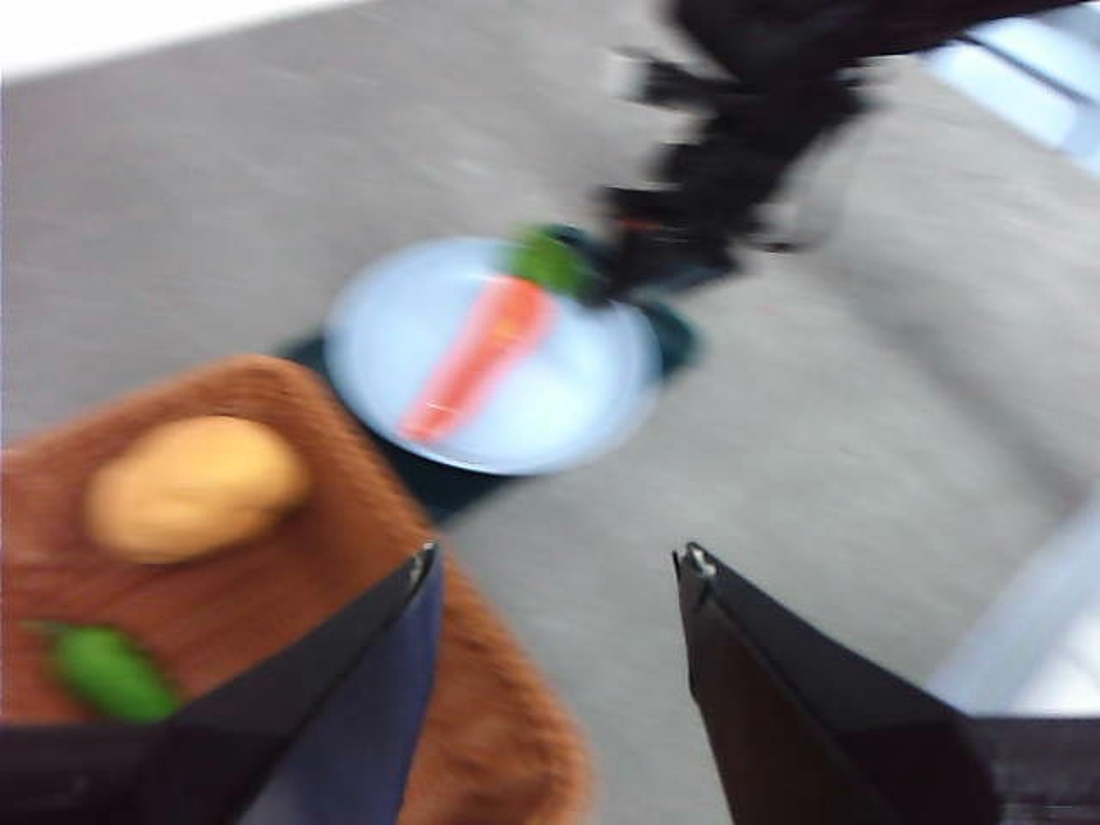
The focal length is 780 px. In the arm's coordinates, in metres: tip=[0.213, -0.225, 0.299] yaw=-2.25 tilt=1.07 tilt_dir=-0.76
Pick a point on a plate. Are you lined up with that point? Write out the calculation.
Plate: pixel (571, 403)
Spot straight below the gripper: below the picture
Offset right in the picture ≈ 0.045 m
Offset up in the picture ≈ 0.282 m
Picture right, in the arm's axes = (cos(yaw), sin(yaw)) = (cos(-2.25), sin(-2.25)) = (-0.628, -0.778)
Picture up, in the arm's axes = (-sin(yaw), cos(yaw)) = (0.778, -0.628)
Move = offset right × picture right + offset up × picture up = 0.045 × (-0.628, -0.778) + 0.282 × (0.778, -0.628) = (0.191, -0.212) m
New position = tip + move = (0.213, -0.225) + (0.191, -0.212) = (0.404, -0.437) m
Length of the move = √(0.191² + (-0.212)²) = 0.285 m
Lined up (within 0.02 m)? 0.285 ≥ 0.02, so no
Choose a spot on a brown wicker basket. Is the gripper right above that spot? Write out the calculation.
Brown wicker basket: pixel (502, 757)
Spot straight below the gripper: below the picture
Offset right in the picture ≈ 0.009 m
Offset up in the picture ≈ 0.047 m
Picture right, in the arm's axes = (cos(yaw), sin(yaw)) = (cos(-2.25), sin(-2.25)) = (-0.628, -0.778)
Picture up, in the arm's axes = (-sin(yaw), cos(yaw)) = (0.778, -0.628)
Move = offset right × picture right + offset up × picture up = 0.009 × (-0.628, -0.778) + 0.047 × (0.778, -0.628) = (0.031, -0.037) m
New position = tip + move = (0.213, -0.225) + (0.031, -0.037) = (0.244, -0.262) m
Length of the move = √(0.031² + (-0.037)²) = 0.048 m
Lined up (within 0.02 m)? 0.048 ≥ 0.02, so no
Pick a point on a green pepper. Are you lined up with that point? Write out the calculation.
Green pepper: pixel (97, 660)
Spot straight below the gripper: below the picture
Offset right in the picture ≈ -0.171 m
Offset up in the picture ≈ 0.075 m
Picture right, in the arm's axes = (cos(yaw), sin(yaw)) = (cos(-2.25), sin(-2.25)) = (-0.628, -0.778)
Picture up, in the arm's axes = (-sin(yaw), cos(yaw)) = (0.778, -0.628)
Move = offset right × picture right + offset up × picture up = -0.171 × (-0.628, -0.778) + 0.075 × (0.778, -0.628) = (0.166, 0.086) m
New position = tip + move = (0.213, -0.225) + (0.166, 0.086) = (0.379, -0.139) m
Length of the move = √(0.166² + 0.086²) = 0.187 m
Lined up (within 0.02 m)? 0.187 ≥ 0.02, so no
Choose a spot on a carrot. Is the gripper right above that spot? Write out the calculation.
Carrot: pixel (509, 318)
Spot straight below the gripper: below the picture
Offset right in the picture ≈ -0.001 m
Offset up in the picture ≈ 0.327 m
Picture right, in the arm's axes = (cos(yaw), sin(yaw)) = (cos(-2.25), sin(-2.25)) = (-0.628, -0.778)
Picture up, in the arm's axes = (-sin(yaw), cos(yaw)) = (0.778, -0.628)
Move = offset right × picture right + offset up × picture up = -0.001 × (-0.628, -0.778) + 0.327 × (0.778, -0.628) = (0.255, -0.205) m
New position = tip + move = (0.213, -0.225) + (0.255, -0.205) = (0.468, -0.430) m
Length of the move = √(0.255² + (-0.205)²) = 0.327 m
Lined up (within 0.02 m)? 0.327 ≥ 0.02, so no
